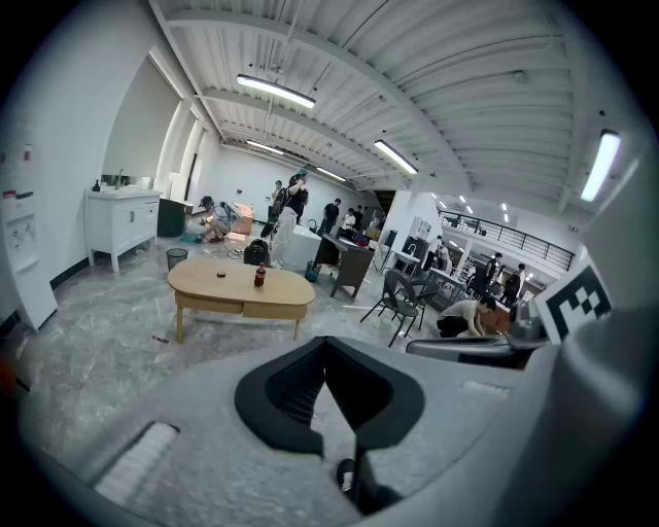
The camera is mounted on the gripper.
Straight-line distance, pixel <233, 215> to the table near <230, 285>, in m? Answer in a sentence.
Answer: The real-world distance between pixel <233, 215> and the table near <230, 285> is approximately 2.366 meters.
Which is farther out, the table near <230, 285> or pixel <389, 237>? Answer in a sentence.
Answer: Comparing the table near <230, 285> with pixel <389, 237>, the object at greater depth is pixel <389, 237>.
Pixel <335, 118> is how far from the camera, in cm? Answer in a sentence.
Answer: Looking through the camera, pixel <335, 118> is about 240.8 centimeters away.
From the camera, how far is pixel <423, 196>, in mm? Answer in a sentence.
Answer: The range from the camera to pixel <423, 196> is 4270 millimeters.
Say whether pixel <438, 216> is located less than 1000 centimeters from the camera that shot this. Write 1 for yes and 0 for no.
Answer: 1
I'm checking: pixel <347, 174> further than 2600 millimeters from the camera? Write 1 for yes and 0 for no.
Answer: 1
